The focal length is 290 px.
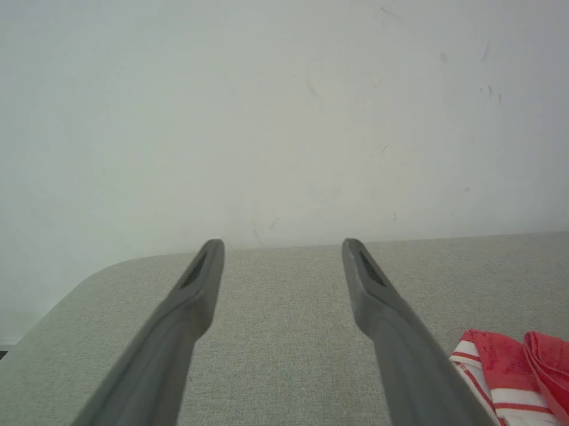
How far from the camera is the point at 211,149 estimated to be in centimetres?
47.8

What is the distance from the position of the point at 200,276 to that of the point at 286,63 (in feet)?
1.35

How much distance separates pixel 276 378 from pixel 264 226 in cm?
32.0

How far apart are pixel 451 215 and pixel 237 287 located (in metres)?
0.40

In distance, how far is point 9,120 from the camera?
0.47 m

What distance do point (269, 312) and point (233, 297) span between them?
2.06 inches

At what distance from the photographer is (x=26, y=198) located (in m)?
0.53

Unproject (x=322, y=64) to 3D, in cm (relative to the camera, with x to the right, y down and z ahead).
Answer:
(5.5, -21.9, 41.9)

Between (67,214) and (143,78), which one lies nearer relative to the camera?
(143,78)

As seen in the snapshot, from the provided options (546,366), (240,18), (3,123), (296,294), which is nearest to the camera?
(546,366)

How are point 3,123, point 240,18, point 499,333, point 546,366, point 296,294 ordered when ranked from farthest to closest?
point 3,123 → point 240,18 → point 296,294 → point 499,333 → point 546,366

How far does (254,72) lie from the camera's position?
42.6 centimetres

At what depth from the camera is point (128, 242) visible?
1.830 feet

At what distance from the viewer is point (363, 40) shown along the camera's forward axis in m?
0.40

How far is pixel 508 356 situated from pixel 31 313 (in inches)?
34.42

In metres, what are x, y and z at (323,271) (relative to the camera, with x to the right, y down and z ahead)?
(0.049, 0.074, 0.367)

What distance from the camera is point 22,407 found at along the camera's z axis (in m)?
0.24

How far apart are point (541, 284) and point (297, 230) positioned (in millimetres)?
352

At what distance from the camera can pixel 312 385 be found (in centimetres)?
22.9

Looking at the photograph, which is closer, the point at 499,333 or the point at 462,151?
the point at 499,333

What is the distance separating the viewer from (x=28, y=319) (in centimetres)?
66.7

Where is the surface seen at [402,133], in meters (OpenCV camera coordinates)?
(0.190, -0.128, 0.457)

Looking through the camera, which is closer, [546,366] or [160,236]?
[546,366]
